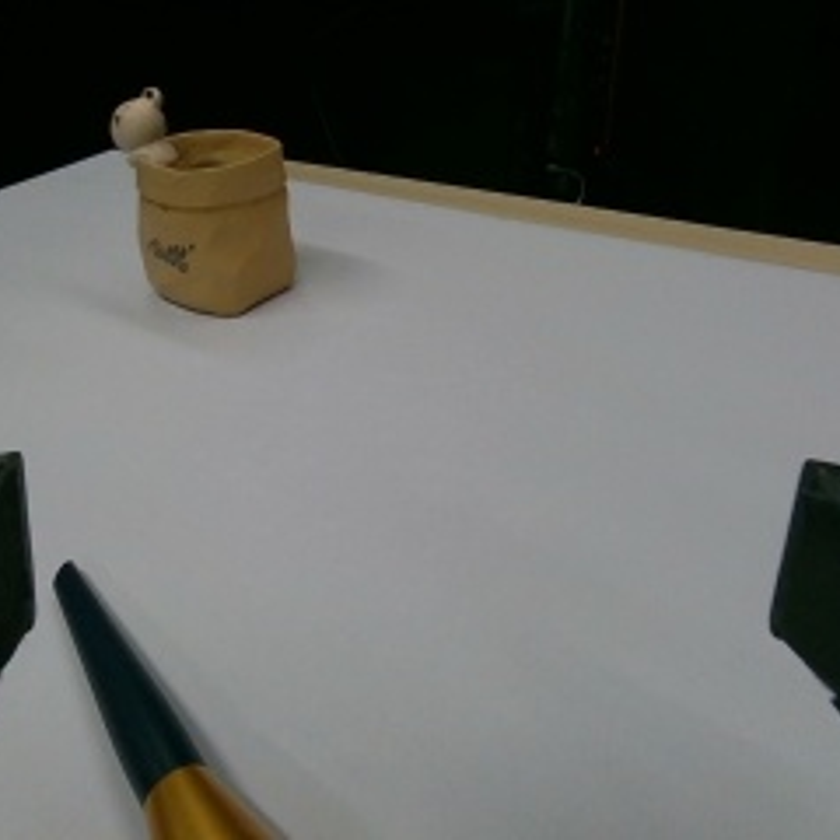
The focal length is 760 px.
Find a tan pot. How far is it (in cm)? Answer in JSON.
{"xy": [215, 201], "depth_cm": 35.9}
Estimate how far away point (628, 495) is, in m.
0.254
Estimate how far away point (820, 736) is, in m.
0.181
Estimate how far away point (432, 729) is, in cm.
19.3
